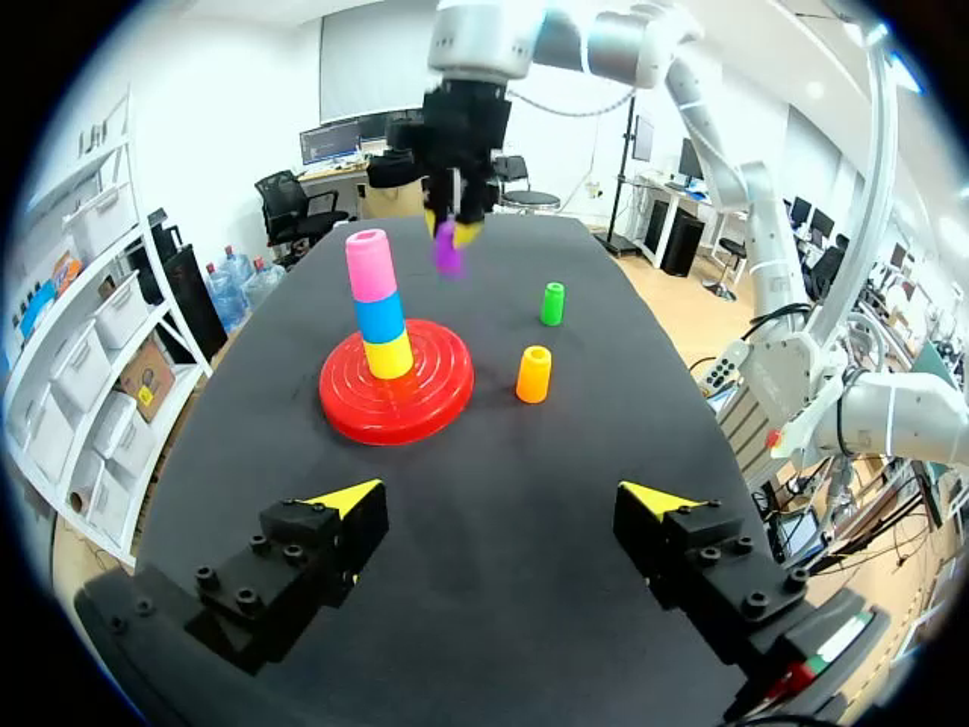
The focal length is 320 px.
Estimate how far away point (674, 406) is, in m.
0.330
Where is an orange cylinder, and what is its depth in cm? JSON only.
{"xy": [536, 359], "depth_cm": 29.6}
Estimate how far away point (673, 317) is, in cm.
186.0
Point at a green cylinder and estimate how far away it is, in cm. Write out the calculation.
Position in the image: (553, 306)
Endpoints: (552, 282), (552, 324)
Span in pixels = 324 - 282 = 42 px
Physical span ~ 5.7 cm
Distance from the camera = focal length * physical span / span in pixels = 320 * 5.7 / 42 = 43.4 cm
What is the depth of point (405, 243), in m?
0.627
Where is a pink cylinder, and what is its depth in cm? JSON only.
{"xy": [368, 249], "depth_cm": 22.4}
